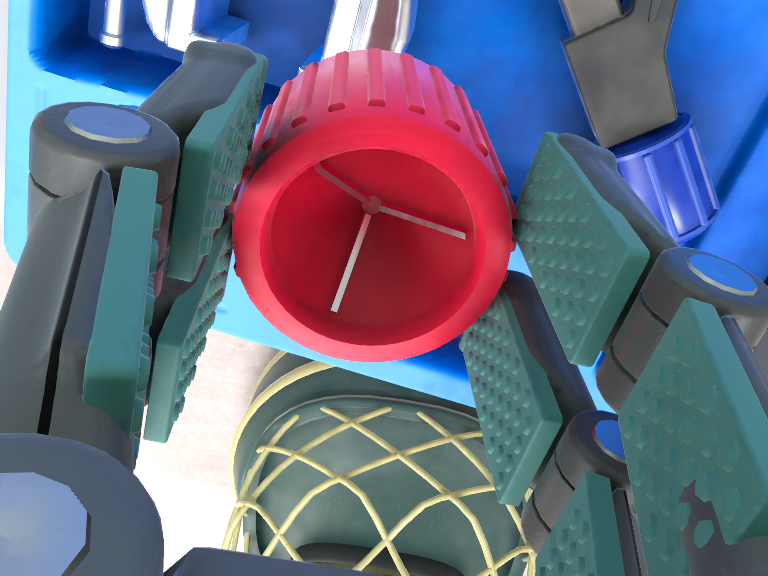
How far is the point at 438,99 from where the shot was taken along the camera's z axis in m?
0.14

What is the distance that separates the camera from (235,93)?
106 mm

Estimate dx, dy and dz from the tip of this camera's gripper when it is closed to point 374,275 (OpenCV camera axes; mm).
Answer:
(-1, 3, 20)

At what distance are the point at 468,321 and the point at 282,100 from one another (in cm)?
5.7

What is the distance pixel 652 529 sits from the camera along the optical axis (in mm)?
77

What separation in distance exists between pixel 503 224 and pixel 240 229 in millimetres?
47

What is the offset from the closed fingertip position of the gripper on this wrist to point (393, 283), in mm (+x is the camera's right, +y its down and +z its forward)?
(3, 4, 19)

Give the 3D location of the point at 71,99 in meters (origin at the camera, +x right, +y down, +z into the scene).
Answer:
(-0.097, -0.058, 0.227)

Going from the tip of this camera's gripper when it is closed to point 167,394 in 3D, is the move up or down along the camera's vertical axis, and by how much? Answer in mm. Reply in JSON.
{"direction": "down", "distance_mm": 21}

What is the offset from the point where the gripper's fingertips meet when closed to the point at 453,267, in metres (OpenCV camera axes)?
(0.015, 0.001, 0.013)

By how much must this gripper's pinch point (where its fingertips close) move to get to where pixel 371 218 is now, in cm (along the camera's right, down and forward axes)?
(-0.1, -0.9, 2.3)

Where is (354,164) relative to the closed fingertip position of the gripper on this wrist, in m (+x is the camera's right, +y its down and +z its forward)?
(-0.004, -0.017, 0.005)

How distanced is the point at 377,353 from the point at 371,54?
0.06m

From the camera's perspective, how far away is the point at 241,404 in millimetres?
1388

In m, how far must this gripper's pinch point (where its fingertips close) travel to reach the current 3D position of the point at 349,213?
0.02

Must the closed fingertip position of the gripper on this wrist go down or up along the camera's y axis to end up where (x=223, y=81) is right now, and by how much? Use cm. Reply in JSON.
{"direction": "up", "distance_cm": 2.5}

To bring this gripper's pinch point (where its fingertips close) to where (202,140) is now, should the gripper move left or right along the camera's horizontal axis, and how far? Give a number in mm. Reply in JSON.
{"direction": "left", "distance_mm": 20}

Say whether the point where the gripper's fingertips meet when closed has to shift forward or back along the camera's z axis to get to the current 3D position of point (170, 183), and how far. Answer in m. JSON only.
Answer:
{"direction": "back", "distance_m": 0.045}

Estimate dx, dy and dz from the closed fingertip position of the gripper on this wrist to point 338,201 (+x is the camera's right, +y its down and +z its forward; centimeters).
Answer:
(-0.8, -1.2, 1.6)

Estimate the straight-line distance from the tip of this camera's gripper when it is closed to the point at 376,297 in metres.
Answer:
0.02
